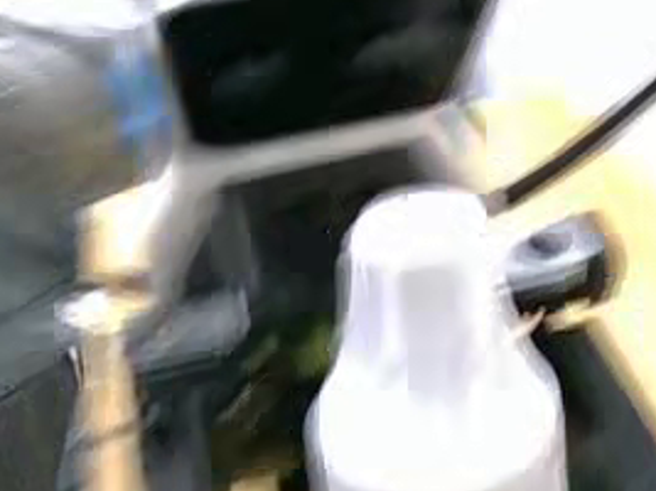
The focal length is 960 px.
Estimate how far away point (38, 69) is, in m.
0.22
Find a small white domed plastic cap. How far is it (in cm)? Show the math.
Pixel: (436, 425)
Endpoints: (309, 416), (559, 398)
Size in pixels = sqrt((559 - 309)^2 + (416 - 398)^2) = 251 px
True size ≈ 2.6 cm
Distance from the camera = focal length * true size / size in pixels = 960 * 2.6 / 251 = 9.9 cm
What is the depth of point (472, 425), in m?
0.09
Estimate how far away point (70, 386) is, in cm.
10.0
